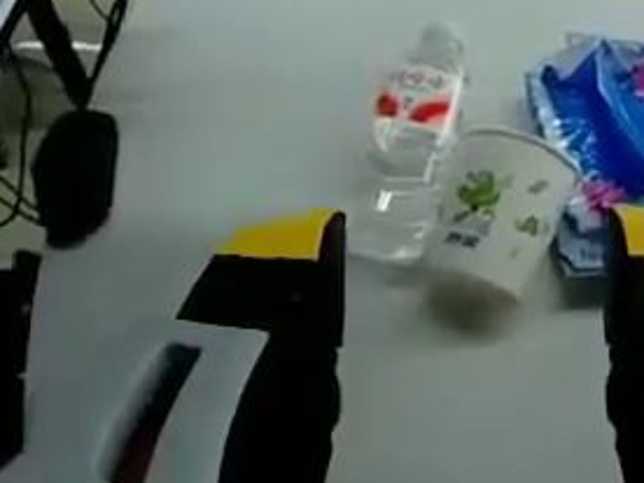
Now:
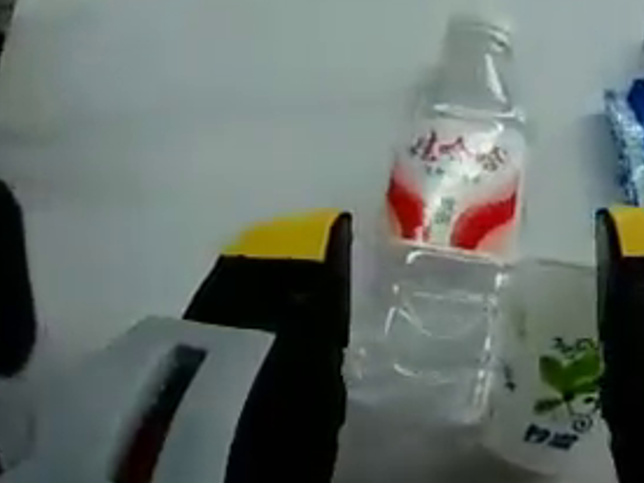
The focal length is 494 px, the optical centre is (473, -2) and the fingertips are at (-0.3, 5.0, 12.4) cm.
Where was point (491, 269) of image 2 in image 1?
[433, 137]
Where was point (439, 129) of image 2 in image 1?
[409, 67]
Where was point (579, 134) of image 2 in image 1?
[512, 109]
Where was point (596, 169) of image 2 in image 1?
[523, 130]
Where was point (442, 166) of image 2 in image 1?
[408, 84]
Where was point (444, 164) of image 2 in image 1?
[409, 83]
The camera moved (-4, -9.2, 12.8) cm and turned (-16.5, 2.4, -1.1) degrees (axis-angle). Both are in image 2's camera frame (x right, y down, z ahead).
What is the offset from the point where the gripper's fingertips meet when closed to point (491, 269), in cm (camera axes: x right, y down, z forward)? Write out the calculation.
In image 1: (433, 137)
Lens distortion: too large to triangulate
Estimated depth ≈ 14.6 cm
Right of the camera ≈ 0.6 cm
Down from the camera ≈ 9.0 cm
From the fingertips = (right, down, depth) - fingertips = (0.6, 9.0, 14.6) - (-0.3, 5.0, 12.4) = (0.9, 4.0, 2.2) cm
Would the fingertips close on that exact spot? no
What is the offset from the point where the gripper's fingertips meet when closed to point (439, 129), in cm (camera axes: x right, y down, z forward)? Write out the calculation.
In image 1: (409, 67)
Lens distortion: small
Without the rotation = (409, 67) rotated by (16.5, -2.4, 1.1) degrees = (388, -78)
Disparity in y = -78 - 129 = -207 px
Pixels from centre = -78 - (-2) = -76 px
Depth = (focal length × move down - pixels from centre × move ahead) / disparity = (494 × (-9.2) - (-76) × 12.8) / (-207) = (-4544.8 - (-972.8)) / (-207) = -3572 / (-207) = 17.3 cm
Right of the camera = (x - centre x) × depth / focal length = (439 - 473) × 17.3 / 494 = -1.2 cm
Down from the camera = (y - centre y) × depth / focal length = (129 - (-2)) × 17.3 / 494 = 4.6 cm
From the fingertips = (right, down, depth) - fingertips = (-1.2, 4.6, 17.3) - (-0.3, 5.0, 12.4) = (-0.9, -0.4, 4.9) cm
Would the fingertips close on that exact spot? no
